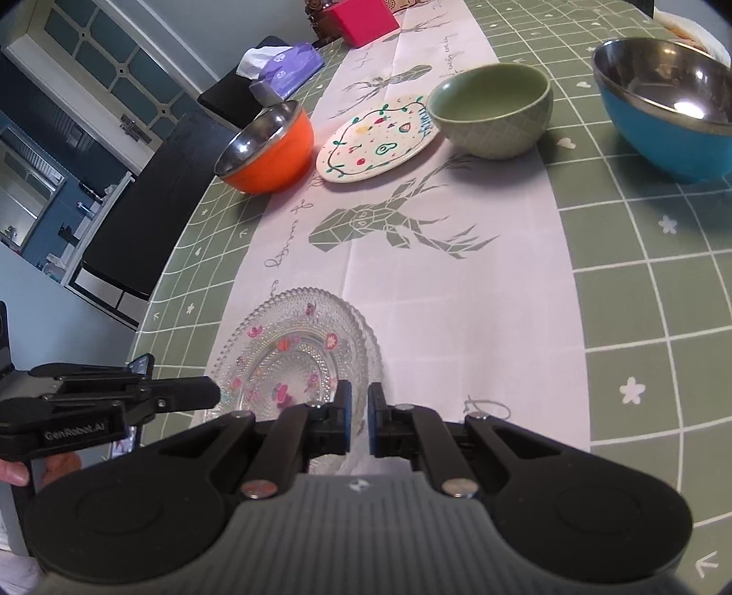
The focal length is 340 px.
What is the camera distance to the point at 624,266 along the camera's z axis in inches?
5.84

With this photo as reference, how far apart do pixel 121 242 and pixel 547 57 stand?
653 mm

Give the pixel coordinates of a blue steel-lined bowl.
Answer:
[668,109]

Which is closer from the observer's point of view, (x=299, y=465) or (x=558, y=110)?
(x=299, y=465)

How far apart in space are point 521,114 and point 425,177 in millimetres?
105

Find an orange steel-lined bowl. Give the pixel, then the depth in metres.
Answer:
(270, 146), 0.310 metres

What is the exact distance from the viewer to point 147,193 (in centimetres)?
50.6

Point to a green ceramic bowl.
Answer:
(494, 109)

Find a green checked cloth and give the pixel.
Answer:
(663, 298)

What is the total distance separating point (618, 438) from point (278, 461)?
0.145 meters

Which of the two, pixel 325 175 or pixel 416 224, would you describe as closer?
pixel 416 224

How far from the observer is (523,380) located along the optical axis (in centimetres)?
15.4

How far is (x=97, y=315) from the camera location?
54.52 inches

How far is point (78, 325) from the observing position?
128.7 centimetres

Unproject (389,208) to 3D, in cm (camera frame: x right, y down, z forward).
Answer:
(2.3, -7.9, 26.5)

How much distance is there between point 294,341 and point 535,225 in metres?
0.167

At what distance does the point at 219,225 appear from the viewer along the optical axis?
0.434 meters

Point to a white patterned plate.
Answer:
[379,137]

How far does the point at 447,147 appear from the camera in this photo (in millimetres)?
271

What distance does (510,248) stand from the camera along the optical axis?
19.3 cm

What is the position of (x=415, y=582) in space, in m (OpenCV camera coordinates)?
(0.007, 0.037, 0.034)

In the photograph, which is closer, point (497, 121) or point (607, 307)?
point (607, 307)
